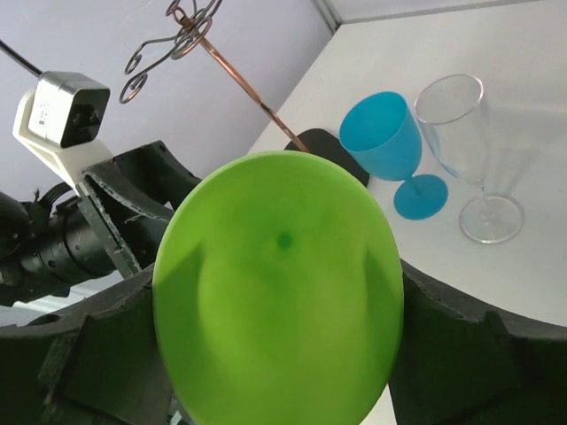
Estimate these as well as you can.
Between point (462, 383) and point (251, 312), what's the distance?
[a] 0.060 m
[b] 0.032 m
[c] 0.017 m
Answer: [a]
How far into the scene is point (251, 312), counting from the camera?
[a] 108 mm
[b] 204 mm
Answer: [a]
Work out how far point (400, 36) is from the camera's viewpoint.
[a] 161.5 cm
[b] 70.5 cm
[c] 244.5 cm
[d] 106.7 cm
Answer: [b]
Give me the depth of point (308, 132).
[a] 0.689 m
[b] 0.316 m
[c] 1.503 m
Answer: [a]
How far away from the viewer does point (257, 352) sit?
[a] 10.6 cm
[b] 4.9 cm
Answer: [a]
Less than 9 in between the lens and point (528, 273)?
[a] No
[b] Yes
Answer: [a]
